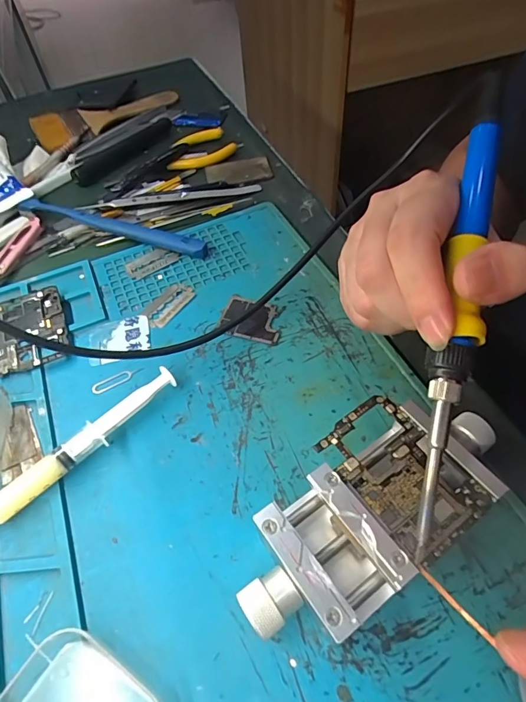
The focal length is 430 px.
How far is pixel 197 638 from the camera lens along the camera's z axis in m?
0.19

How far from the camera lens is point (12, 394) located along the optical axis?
26.6cm

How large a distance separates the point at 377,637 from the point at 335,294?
199 mm

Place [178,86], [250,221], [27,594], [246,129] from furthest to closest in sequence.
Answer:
1. [178,86]
2. [246,129]
3. [250,221]
4. [27,594]

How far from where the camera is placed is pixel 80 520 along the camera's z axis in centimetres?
21.9

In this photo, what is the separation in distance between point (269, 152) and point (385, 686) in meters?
0.41

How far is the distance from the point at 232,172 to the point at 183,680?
1.234 feet

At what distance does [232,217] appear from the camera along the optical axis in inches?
14.16

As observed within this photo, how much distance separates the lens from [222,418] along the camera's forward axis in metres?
0.25

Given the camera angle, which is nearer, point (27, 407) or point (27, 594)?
point (27, 594)

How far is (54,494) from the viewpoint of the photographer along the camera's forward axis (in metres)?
0.22

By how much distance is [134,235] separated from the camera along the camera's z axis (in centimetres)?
34.0

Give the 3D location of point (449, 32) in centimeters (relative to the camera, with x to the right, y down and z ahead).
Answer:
(34.1, -58.2, 78.5)

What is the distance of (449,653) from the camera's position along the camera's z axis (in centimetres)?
17.6

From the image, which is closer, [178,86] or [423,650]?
[423,650]

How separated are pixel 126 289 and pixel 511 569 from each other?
287 millimetres

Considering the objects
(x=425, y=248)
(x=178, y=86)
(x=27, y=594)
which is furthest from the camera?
(x=178, y=86)

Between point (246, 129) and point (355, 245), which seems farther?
point (246, 129)

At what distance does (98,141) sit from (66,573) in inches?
15.91

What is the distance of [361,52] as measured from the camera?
28.90 inches

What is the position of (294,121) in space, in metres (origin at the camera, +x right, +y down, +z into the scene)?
(0.069, -0.504, 0.946)

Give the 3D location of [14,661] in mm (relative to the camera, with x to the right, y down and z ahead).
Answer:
(-107, 134, 186)

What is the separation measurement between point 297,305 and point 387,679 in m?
0.21
